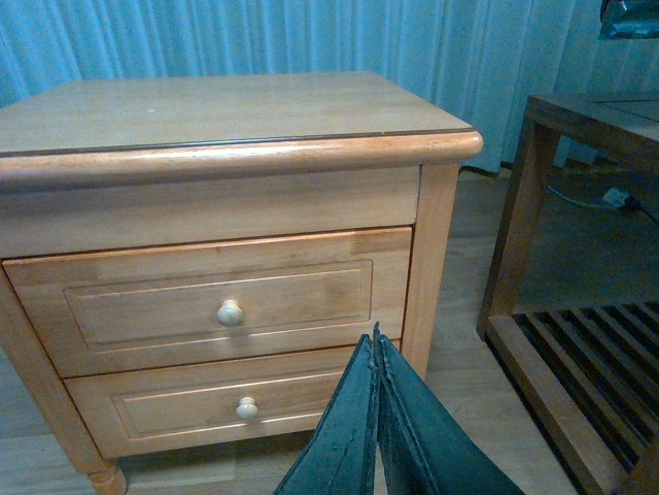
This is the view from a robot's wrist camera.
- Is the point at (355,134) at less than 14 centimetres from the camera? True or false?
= false
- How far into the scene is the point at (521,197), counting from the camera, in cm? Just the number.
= 71.6
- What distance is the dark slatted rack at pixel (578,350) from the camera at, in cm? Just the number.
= 77.7
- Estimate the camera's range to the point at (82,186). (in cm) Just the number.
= 32.4
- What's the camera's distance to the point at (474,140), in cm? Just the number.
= 36.1
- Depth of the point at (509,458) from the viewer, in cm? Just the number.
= 62.8
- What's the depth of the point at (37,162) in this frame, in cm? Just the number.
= 30.8
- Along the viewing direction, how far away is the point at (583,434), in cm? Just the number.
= 60.2
